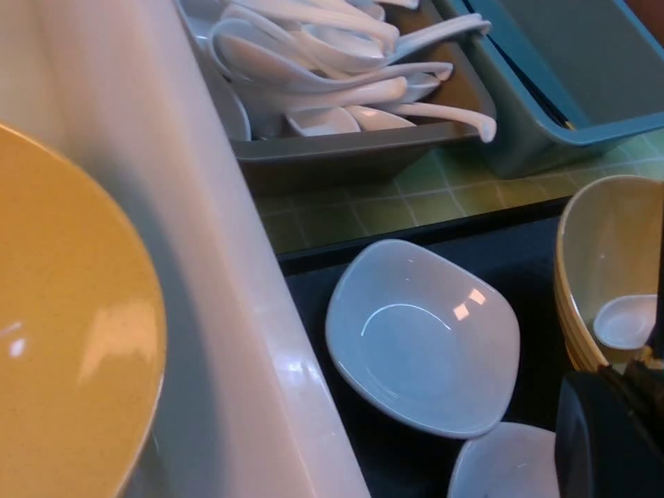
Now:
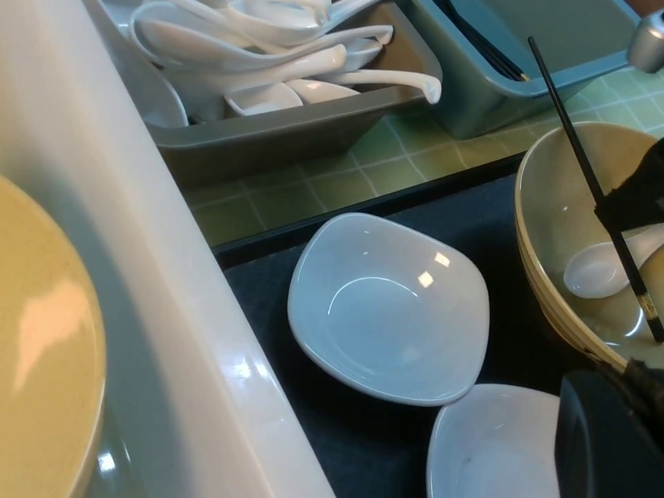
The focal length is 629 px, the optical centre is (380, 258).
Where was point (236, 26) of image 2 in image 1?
[305, 50]
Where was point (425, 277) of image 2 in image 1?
[460, 310]
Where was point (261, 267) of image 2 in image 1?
[301, 283]
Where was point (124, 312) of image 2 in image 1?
[182, 313]
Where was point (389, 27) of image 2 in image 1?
[449, 65]
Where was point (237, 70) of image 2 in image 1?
[301, 92]
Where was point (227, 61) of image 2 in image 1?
[294, 82]
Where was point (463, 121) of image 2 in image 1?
[507, 161]
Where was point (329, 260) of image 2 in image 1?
[369, 283]
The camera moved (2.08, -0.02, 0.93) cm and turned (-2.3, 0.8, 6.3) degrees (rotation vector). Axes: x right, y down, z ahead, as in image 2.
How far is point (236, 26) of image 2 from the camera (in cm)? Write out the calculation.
Match in image 1: (305, 50)
Lens distortion: small
With the camera's turn undone = (305, 50) rotated by (2.3, -0.8, -6.3) degrees = (271, 31)
Disparity in x = 271 − 236 = 35 px
Pixels from centre = 271 − 380 = -109 px
Depth = (focal length × move right − pixels from centre × move ahead) ÷ disparity = (629 × 2.08 − (-109) × 0.93) ÷ 35 = (1308.32 − (-101.37)) ÷ 35 = 1409.69 ÷ 35 = 40.3 cm
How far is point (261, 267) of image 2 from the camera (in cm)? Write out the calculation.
Match in image 1: (301, 283)
Lens distortion: small
With the camera's turn undone = (301, 283) rotated by (2.3, -0.8, -6.3) degrees = (294, 267)
Disparity in x = 294 − 261 = 33 px
Pixels from centre = 294 − 380 = -86 px
Depth = (focal length × move right − pixels from centre × move ahead) ÷ disparity = (629 × 2.08 − (-86) × 0.93) ÷ 33 = (1308.32 − (-79.98)) ÷ 33 = 1388.3 ÷ 33 = 42.1 cm
